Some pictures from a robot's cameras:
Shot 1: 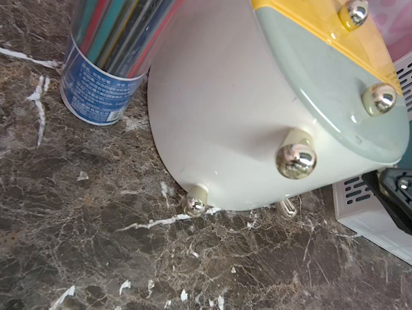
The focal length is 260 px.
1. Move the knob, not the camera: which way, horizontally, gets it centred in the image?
left
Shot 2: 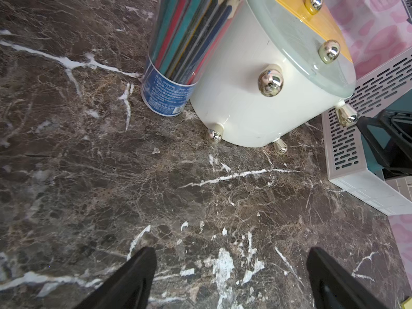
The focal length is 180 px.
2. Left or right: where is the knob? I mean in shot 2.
right
